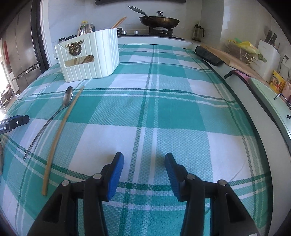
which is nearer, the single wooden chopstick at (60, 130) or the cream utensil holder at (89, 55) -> the single wooden chopstick
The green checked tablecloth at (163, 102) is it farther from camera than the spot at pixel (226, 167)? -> yes
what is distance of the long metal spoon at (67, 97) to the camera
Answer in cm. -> 17.9 centimeters
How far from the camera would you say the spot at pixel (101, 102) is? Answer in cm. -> 18.6 centimeters
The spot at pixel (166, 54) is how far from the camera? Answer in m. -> 0.402 meters
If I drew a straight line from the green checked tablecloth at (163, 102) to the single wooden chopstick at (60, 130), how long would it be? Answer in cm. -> 18.0 centimeters
